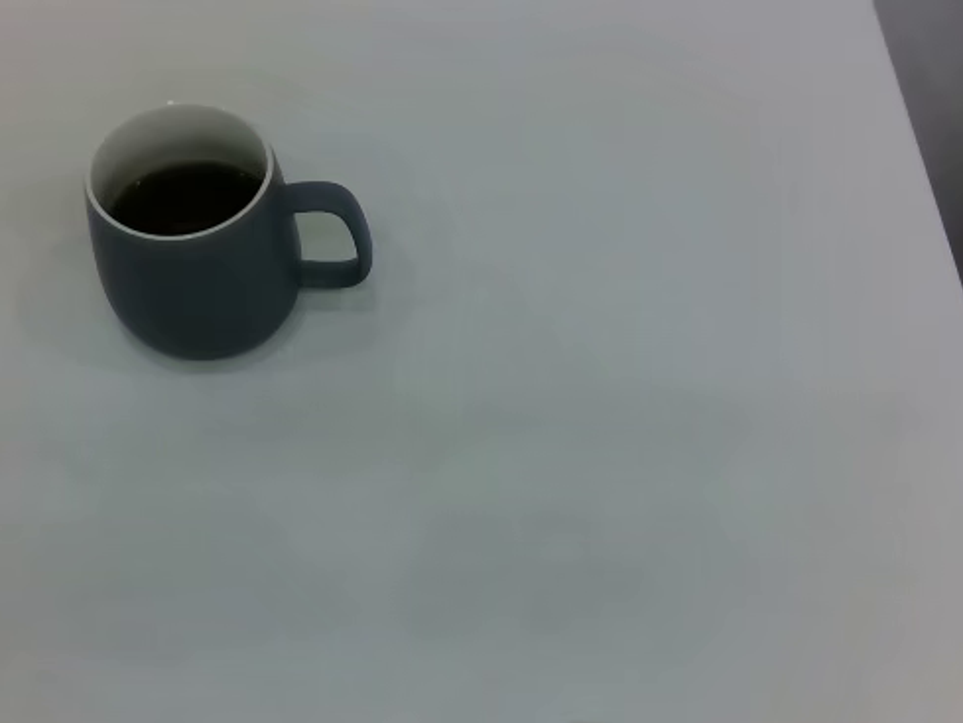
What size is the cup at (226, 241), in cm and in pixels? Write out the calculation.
Actual size ≈ 11.5 cm
Edges: (147, 113), (279, 326)
Apparent size = √((279 − 147)² + (326 − 113)²) = 251 px
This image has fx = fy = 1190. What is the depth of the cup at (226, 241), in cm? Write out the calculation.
Distance from the camera = focal length × actual size ÷ apparent size = 1190 × 11.5 ÷ 251 = 54.5 cm
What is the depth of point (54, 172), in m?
0.626
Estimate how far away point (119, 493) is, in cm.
53.4
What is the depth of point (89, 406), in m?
0.556
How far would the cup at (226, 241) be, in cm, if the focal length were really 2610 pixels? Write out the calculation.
Distance from the camera = focal length × actual size ÷ apparent size = 2610 × 11.5 ÷ 251 = 119.6 cm
